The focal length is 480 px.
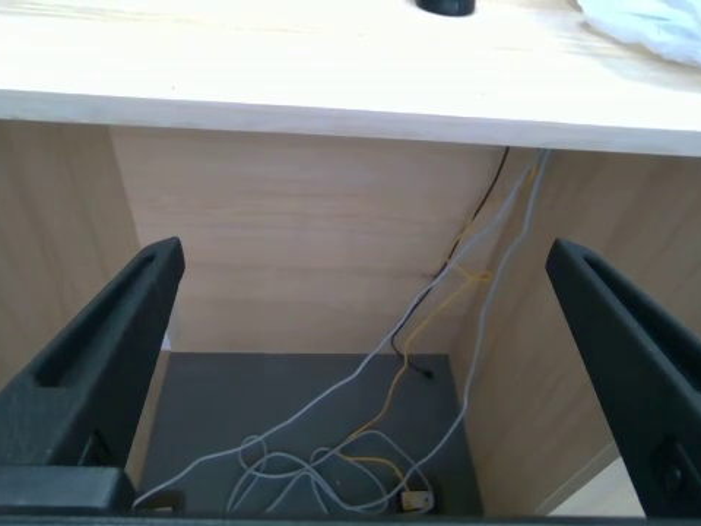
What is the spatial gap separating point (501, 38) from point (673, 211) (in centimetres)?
35.0

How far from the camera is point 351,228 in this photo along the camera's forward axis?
3.119 ft

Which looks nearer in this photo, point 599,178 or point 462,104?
point 462,104

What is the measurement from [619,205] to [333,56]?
1.667 ft

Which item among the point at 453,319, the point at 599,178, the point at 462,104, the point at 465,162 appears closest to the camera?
the point at 462,104

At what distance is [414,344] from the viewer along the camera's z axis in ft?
4.036

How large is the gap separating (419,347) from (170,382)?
61.8cm

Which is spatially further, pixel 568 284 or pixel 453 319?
pixel 453 319

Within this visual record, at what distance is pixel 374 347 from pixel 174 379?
0.494 m

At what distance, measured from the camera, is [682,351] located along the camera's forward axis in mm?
97

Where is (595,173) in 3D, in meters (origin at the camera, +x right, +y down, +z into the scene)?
(0.352, -0.129, 0.713)

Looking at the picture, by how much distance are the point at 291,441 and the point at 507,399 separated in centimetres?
47.7

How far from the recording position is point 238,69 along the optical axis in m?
0.297

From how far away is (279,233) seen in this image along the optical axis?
0.941 metres

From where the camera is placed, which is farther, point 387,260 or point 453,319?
point 453,319

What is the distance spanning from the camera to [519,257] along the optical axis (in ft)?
3.025

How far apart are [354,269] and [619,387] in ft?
3.039

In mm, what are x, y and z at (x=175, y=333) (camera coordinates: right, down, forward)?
(-426, 173, 1149)

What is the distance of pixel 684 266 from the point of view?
56.1 centimetres

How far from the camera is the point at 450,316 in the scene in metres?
1.160

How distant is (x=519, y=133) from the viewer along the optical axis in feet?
1.004

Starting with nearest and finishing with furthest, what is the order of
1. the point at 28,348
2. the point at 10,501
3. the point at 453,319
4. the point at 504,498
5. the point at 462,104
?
1. the point at 10,501
2. the point at 462,104
3. the point at 28,348
4. the point at 504,498
5. the point at 453,319

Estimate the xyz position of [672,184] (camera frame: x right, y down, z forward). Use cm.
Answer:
(37.6, -9.1, 57.9)
